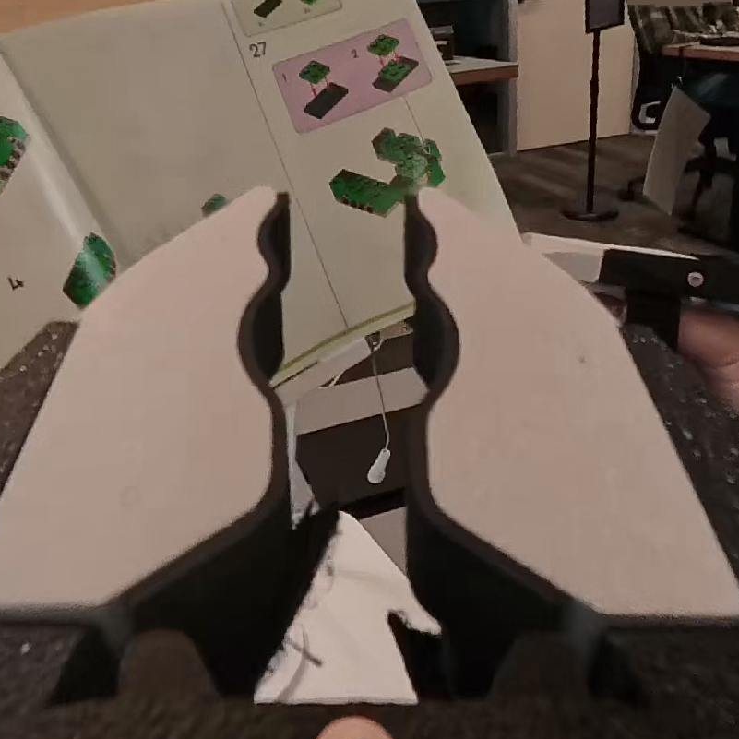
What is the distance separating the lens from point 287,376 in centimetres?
35.1

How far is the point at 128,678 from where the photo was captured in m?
0.062

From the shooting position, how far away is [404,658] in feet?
1.378

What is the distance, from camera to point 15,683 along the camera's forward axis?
0.062m

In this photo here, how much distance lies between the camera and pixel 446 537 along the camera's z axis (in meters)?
0.074

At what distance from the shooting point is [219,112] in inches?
12.52

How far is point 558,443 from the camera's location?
81 millimetres
